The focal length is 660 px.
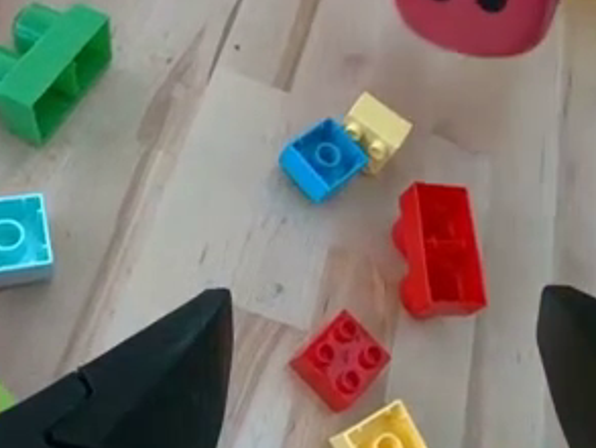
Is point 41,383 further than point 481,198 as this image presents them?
No

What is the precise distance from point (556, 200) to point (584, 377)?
336mm

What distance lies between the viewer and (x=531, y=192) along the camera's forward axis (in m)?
0.398

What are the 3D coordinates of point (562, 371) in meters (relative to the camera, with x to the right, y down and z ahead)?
(0.039, 0.022, 0.097)

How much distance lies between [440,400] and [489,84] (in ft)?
0.692

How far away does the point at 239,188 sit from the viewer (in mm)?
338

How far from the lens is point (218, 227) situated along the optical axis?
0.327m

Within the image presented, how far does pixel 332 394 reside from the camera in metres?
0.298

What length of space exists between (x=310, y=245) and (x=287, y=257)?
14mm

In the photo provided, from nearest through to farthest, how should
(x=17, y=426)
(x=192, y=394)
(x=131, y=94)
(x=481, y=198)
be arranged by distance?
(x=17, y=426) < (x=192, y=394) < (x=131, y=94) < (x=481, y=198)

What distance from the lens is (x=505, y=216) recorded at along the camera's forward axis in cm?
38.3

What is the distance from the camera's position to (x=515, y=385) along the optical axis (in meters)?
0.341

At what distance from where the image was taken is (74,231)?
0.999 feet

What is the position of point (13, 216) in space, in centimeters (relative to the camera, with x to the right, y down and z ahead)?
(-11.8, -0.3, 28.0)

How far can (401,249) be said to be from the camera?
0.346 meters

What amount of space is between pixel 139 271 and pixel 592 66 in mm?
355

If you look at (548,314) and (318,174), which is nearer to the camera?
(548,314)

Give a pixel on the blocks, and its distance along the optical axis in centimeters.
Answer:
(440, 245), 31.7 centimeters
